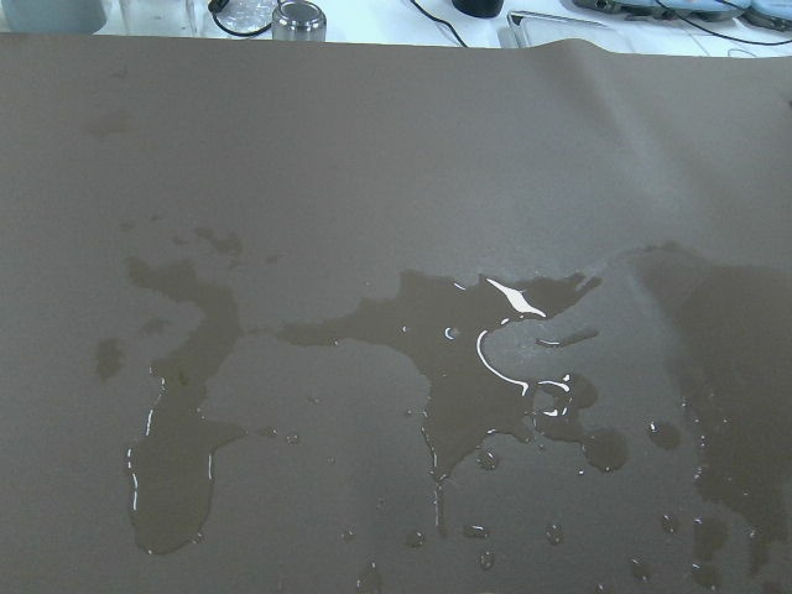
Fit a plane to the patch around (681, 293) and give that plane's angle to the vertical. 90 degrees
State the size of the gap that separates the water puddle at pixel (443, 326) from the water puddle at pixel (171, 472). 2cm
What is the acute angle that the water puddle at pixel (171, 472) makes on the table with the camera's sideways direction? 75 degrees
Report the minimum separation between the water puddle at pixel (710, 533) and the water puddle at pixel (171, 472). 21cm
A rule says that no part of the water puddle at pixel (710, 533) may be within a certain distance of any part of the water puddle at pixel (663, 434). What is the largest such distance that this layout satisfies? 4cm
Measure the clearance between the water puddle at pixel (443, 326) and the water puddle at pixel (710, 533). 4cm
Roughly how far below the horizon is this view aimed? 51 degrees
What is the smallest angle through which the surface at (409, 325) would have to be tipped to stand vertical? 90 degrees
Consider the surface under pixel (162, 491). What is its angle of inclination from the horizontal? 1 degree
